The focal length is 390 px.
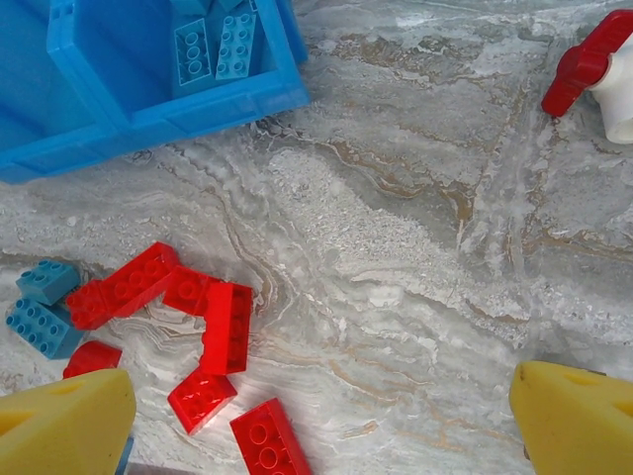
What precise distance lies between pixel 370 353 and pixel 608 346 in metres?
0.15

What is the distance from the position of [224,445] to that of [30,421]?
0.25 meters

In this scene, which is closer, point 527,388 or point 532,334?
point 527,388

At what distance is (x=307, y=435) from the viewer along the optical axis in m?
0.27

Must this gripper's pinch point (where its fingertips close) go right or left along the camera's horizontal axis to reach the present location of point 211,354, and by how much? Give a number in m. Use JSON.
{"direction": "left", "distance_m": 0.075}

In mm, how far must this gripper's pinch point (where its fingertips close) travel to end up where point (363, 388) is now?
189

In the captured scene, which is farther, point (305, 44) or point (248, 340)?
point (305, 44)

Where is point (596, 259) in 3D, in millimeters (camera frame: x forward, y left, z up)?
(248, -181, -14)

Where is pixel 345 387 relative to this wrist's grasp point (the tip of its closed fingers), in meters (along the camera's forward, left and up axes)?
(0.177, -0.018, -0.069)

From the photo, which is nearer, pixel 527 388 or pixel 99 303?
pixel 527 388

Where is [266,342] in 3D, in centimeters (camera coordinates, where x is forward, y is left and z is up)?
(29.3, 3.9, -8.0)

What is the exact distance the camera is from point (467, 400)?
0.815ft

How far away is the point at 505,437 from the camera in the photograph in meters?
0.24

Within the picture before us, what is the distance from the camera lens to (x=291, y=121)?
333 millimetres

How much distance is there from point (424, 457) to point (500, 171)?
20.2cm

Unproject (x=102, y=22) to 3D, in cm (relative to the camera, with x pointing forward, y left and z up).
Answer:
(29.8, 16.8, 16.8)

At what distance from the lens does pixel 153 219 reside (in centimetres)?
34.7

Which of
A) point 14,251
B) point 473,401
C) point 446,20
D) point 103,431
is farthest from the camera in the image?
point 14,251

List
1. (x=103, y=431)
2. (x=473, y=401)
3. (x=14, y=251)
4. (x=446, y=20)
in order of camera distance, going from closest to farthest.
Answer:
(x=103, y=431)
(x=473, y=401)
(x=446, y=20)
(x=14, y=251)

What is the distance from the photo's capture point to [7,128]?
0.37m

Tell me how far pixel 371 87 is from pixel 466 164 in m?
0.10

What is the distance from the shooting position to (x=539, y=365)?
0.09 m

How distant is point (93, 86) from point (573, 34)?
1.181 ft

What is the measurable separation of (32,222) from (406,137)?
1.220 feet

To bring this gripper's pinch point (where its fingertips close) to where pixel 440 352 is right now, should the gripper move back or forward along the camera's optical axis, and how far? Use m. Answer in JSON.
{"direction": "forward", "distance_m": 0.166}

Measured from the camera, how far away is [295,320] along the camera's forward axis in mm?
291

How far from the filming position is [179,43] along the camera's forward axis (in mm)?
354
